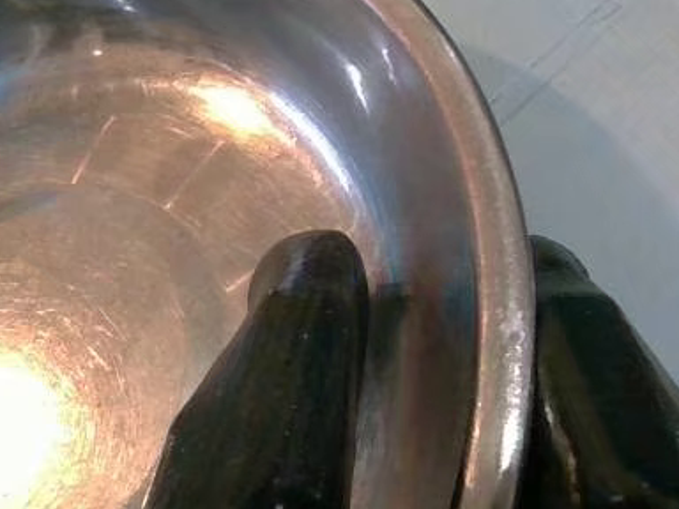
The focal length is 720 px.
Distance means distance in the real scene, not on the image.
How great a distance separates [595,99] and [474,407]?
7.2cm

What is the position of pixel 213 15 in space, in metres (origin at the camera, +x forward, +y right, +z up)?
(0.131, -0.023, 0.044)

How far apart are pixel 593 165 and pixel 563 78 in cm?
1.8

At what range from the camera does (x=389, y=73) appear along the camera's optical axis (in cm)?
10.4

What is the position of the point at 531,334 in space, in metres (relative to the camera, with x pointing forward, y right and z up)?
(0.071, 0.019, -0.008)

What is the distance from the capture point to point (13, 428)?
0.398ft

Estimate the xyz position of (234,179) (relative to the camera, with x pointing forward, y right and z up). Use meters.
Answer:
(0.132, -0.019, 0.014)

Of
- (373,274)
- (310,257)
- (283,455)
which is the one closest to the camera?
(283,455)

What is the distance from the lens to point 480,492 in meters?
0.066

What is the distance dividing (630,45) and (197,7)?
3.07 inches

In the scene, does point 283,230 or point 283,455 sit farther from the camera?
point 283,230

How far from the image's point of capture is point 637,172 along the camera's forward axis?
113mm

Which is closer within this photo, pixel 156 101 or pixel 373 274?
pixel 373 274

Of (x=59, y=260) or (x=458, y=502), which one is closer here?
(x=458, y=502)

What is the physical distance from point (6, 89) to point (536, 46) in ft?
0.360

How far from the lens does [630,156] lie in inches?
4.51

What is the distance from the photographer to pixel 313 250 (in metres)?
0.089

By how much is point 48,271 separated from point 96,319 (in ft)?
0.054

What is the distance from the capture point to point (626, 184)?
0.113 metres

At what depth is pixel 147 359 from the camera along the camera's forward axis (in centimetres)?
12.1

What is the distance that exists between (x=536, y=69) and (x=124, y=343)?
8.6 centimetres

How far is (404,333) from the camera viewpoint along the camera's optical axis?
0.106 metres

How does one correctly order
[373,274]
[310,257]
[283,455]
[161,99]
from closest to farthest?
[283,455], [310,257], [373,274], [161,99]
